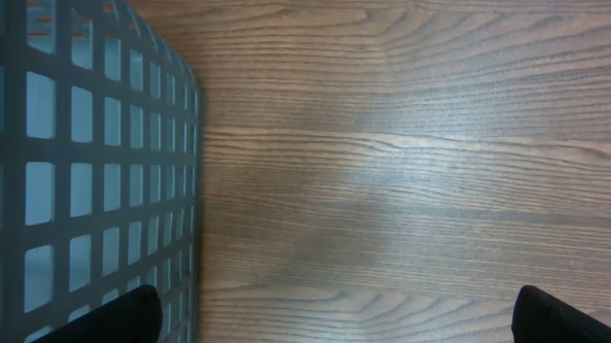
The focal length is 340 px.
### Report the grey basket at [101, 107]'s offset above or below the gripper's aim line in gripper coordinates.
It's 2.9 centimetres up in the gripper's frame.

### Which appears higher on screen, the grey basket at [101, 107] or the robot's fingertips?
In the frame, the grey basket at [101, 107] appears higher than the robot's fingertips.

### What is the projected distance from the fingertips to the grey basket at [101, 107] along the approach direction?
About 12.1 centimetres.

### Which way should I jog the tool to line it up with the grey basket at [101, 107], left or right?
Left, I think.

